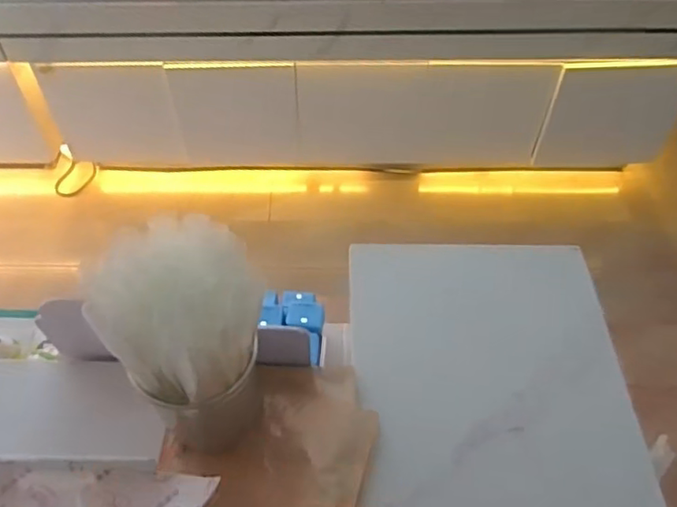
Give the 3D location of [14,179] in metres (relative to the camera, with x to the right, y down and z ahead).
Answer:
(-1.183, -0.272, 2.089)

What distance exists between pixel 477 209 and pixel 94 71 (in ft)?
4.65

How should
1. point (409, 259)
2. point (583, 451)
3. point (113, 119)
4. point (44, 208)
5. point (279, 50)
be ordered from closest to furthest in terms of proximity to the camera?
point (583, 451) → point (409, 259) → point (279, 50) → point (113, 119) → point (44, 208)

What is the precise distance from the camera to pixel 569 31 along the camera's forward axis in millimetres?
1777

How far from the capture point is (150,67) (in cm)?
176.1

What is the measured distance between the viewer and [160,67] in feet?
5.80

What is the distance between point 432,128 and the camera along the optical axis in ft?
6.60

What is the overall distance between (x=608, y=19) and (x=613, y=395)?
1.47 m

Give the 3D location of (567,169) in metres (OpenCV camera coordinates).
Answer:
(0.838, -0.308, 2.205)

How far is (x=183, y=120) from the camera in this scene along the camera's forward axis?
190.7cm

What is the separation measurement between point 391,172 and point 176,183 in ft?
2.60

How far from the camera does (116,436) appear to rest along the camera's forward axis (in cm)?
69.9

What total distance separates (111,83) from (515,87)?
1279 millimetres

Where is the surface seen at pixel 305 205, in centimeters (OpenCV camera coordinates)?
(-12.0, -17.1, 210.1)

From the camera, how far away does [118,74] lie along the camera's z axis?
5.878ft

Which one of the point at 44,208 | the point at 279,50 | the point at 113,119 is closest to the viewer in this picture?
the point at 279,50

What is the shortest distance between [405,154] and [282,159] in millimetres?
436

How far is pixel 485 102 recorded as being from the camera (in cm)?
194.6

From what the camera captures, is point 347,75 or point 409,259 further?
point 347,75

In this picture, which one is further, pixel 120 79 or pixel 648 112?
pixel 648 112

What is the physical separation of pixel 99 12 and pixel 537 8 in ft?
4.08

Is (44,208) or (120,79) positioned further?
(44,208)

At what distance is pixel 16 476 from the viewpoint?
0.56m
